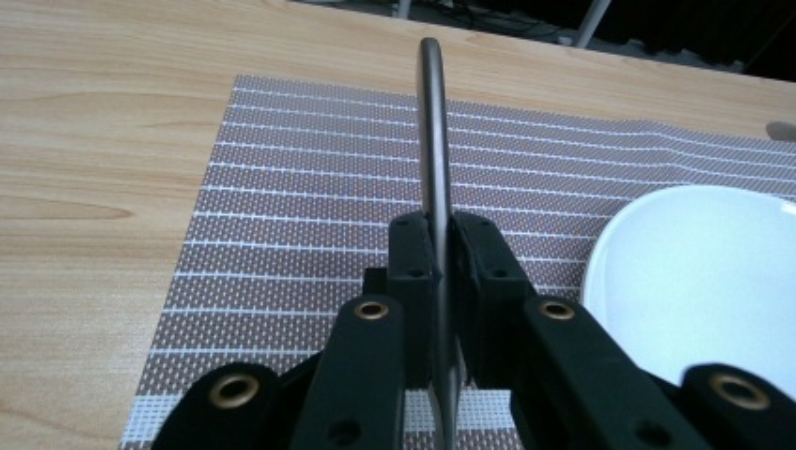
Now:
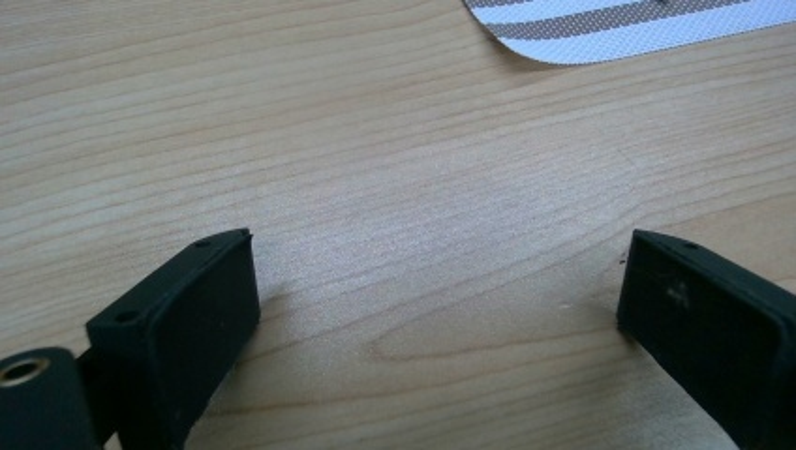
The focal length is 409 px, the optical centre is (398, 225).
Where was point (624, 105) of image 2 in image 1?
out of view
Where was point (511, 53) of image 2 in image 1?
out of view
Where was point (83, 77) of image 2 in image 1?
out of view
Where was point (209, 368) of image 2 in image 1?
on the gripper
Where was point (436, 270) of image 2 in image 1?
out of view
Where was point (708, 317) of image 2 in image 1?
on the gripper
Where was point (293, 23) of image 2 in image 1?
out of view
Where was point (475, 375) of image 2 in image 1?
out of view
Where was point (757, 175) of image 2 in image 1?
out of view
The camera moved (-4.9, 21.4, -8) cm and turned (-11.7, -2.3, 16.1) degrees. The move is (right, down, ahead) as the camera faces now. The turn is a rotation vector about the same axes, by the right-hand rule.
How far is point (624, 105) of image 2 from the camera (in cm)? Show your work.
Same point in image 1: out of view, so can't triangulate
Estimated depth ≈ 13.1 cm
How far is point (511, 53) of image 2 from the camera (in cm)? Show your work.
Same point in image 1: out of view, so can't triangulate
Estimated depth ≈ 14.2 cm
